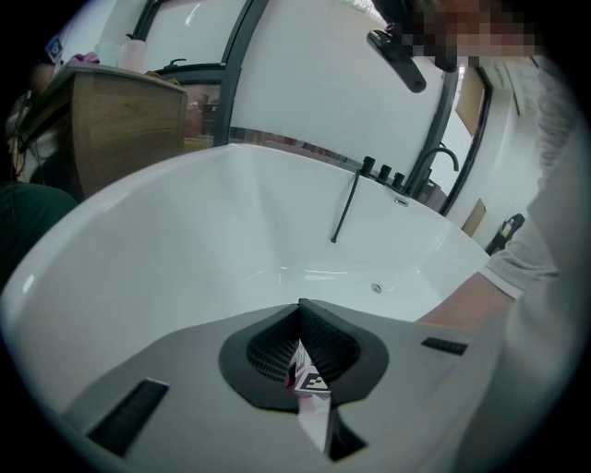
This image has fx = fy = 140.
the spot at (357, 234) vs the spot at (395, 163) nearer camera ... spot at (357, 234)
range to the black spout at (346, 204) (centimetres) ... 44.7
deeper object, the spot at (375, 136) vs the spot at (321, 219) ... spot at (375, 136)
